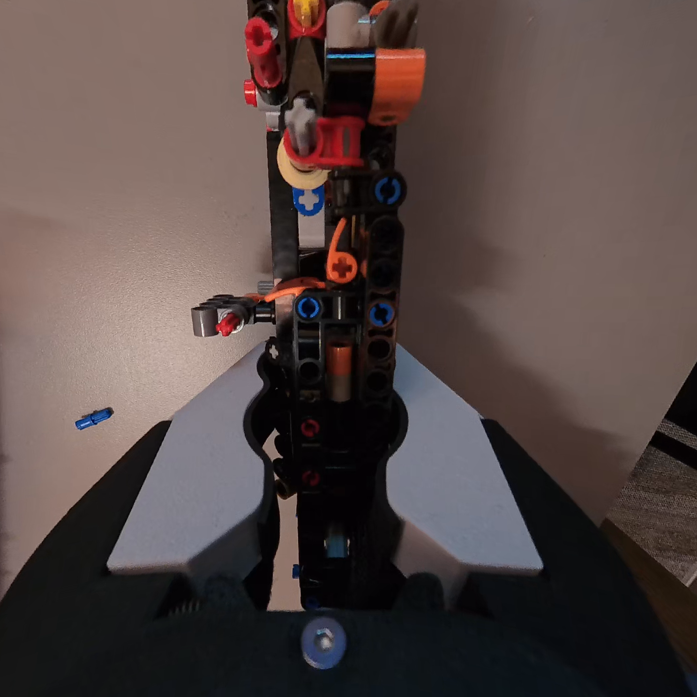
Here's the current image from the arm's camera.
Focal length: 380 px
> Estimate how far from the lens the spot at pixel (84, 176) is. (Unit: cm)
15.6 cm
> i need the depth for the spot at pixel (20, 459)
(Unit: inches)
7.0 in
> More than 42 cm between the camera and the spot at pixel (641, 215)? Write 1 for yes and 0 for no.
0
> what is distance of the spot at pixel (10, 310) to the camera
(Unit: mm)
162 mm
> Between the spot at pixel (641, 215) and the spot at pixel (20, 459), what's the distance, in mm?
335 mm
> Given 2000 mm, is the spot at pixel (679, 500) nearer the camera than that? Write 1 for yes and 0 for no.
1
